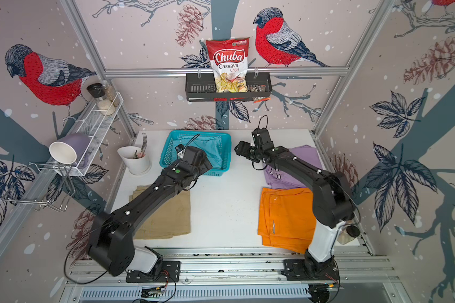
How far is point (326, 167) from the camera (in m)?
1.088
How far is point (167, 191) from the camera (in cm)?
53.8
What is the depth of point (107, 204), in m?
0.989
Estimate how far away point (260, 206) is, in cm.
90.7
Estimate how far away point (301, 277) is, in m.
0.726
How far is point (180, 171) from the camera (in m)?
0.601
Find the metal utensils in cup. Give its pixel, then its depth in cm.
(141, 153), 102.0 cm
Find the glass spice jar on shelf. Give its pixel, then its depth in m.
(111, 93), 0.875 m
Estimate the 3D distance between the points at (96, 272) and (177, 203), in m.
0.402
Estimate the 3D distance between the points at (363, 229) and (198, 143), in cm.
89.9
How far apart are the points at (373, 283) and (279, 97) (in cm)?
92.7
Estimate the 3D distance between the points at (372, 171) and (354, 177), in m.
0.112
